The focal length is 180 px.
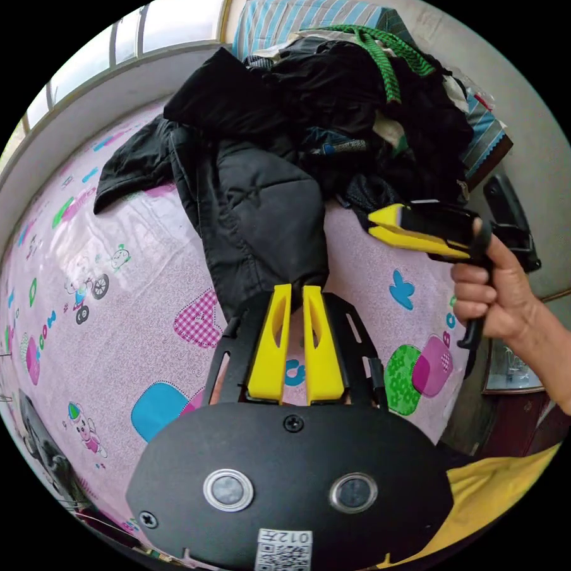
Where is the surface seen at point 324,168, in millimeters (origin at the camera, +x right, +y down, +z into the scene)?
(83, -249, 325)

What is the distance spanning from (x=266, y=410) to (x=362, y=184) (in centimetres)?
42.8

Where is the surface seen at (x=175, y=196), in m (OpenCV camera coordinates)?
(-0.234, -0.189, 0.310)

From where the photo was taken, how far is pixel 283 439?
0.041 metres

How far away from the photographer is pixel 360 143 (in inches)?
10.78

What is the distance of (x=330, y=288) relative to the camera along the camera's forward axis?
28.4 cm

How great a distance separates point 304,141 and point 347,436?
439mm

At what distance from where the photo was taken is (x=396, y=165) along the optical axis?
11.50 inches

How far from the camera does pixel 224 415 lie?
0.154 feet

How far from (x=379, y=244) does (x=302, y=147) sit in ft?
0.865

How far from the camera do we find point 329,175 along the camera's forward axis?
33.2 centimetres

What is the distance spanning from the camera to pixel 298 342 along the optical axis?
0.242 metres

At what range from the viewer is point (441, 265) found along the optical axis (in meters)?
0.365

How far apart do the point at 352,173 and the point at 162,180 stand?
0.437m

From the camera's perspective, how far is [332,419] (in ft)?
0.150

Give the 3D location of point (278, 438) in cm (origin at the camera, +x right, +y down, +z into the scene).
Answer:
(-0.2, 4.6, 4.1)

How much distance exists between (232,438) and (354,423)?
3.9cm
